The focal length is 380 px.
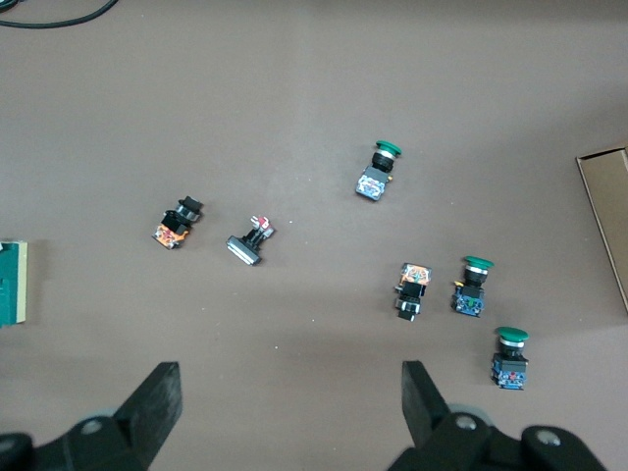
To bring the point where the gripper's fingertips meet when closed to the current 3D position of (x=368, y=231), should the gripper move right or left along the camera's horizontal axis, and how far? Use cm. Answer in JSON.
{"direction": "right", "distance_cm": 8.5}

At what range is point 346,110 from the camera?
54.1cm

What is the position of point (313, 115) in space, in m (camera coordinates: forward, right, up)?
(0.543, -0.004, 0.174)

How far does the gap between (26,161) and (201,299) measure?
0.342 metres

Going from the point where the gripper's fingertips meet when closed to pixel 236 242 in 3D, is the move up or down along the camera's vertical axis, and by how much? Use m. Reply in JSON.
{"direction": "up", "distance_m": 0.052}

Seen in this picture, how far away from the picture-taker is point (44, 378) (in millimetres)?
574

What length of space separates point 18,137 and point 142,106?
200 mm

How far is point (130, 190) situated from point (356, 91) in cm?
36.2

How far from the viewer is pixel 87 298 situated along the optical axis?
1.861ft

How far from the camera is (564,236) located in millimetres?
525

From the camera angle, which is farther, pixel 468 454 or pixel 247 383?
pixel 247 383

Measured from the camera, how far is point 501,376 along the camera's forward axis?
1.676 feet

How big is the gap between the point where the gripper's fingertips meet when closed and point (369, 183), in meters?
0.386

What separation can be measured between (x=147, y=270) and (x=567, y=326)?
60.8 centimetres

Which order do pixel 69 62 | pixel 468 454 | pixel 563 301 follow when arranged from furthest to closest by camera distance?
pixel 69 62, pixel 563 301, pixel 468 454

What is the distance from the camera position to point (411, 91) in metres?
0.535

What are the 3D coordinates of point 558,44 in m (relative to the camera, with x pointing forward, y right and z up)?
(0.522, 0.336, 0.267)

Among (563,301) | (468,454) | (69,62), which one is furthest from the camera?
(69,62)

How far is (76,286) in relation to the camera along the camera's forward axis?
1.864ft

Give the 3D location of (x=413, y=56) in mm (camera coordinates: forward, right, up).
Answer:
(534, 137, 256)

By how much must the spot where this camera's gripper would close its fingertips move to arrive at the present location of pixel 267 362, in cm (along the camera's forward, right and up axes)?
(38.9, -6.1, -12.3)

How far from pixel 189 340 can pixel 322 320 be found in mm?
198

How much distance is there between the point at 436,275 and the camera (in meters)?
0.536

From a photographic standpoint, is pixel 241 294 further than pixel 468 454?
Yes

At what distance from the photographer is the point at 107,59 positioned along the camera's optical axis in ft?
1.842

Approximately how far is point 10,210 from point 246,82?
0.409 meters
